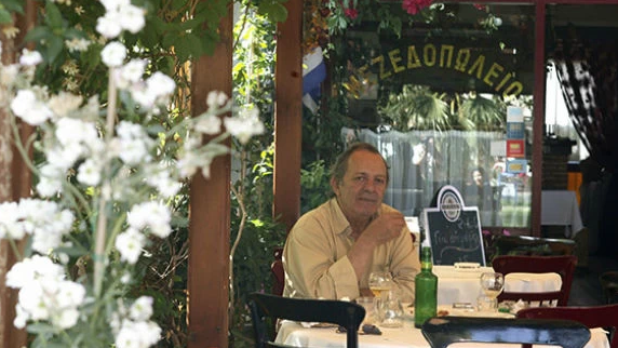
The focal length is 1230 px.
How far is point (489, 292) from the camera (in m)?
4.648
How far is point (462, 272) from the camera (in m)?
6.004
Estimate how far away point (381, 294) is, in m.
4.500
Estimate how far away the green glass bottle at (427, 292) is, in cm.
437.1
